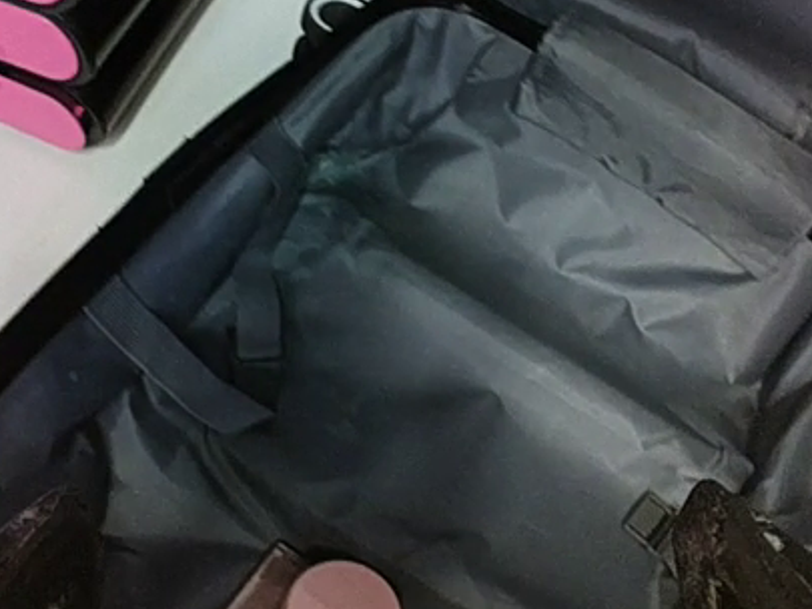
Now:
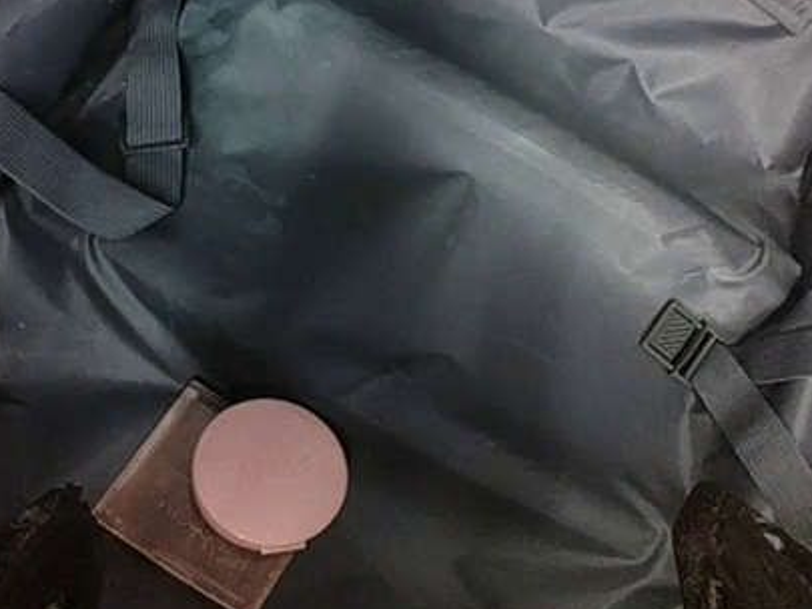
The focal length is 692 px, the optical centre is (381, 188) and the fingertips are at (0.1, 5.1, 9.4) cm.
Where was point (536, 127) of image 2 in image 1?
[549, 357]
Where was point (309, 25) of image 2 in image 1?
[378, 267]
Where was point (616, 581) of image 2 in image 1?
out of view
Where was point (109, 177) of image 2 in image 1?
[225, 383]
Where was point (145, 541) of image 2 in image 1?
out of view
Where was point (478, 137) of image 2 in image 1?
[504, 364]
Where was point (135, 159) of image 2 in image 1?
[245, 370]
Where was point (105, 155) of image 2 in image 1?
[217, 363]
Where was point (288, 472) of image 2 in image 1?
out of view
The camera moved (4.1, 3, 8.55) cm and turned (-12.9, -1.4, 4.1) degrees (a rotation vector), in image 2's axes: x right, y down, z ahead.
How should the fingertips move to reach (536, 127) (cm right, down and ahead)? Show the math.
Same point in image 1: (549, 357)
Lens distortion: too large to triangulate
Depth ≈ 30.1 cm
Right of the camera ≈ 6.9 cm
Down from the camera ≈ -2.7 cm
From the fingertips = (right, down, depth) − fingertips = (6.9, -2.7, 30.1) − (0.1, 5.1, 9.4) = (6.8, -7.8, 20.7) cm
If I closed now, would that point be between the fingertips? no
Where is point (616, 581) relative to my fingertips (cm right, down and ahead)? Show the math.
Same point in image 1: out of view, so can't triangulate
Depth ≈ 23.0 cm
Right of the camera ≈ 9.2 cm
Down from the camera ≈ 15.4 cm
From the fingertips = (right, down, depth) − fingertips = (9.2, 15.4, 23.0) − (0.1, 5.1, 9.4) = (9.1, 10.3, 13.6) cm
If I closed now, would that point be between the fingertips? no
